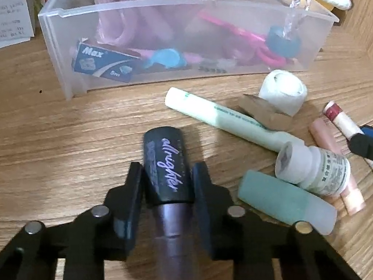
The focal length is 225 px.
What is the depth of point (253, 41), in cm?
17.2
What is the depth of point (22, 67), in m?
0.199
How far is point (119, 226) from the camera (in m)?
0.073
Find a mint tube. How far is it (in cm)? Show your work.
Location: (224, 117)
Endpoints: (226, 131), (234, 110)
Size in pixels = √((234 − 226)² + (131 − 110)²) = 22 px
Real size ≈ 1.6 cm
Depth = focal length × real size ÷ size in pixels = 225 × 1.6 ÷ 22 = 16.4 cm
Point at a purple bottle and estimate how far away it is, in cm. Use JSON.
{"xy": [170, 205], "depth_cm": 10.2}
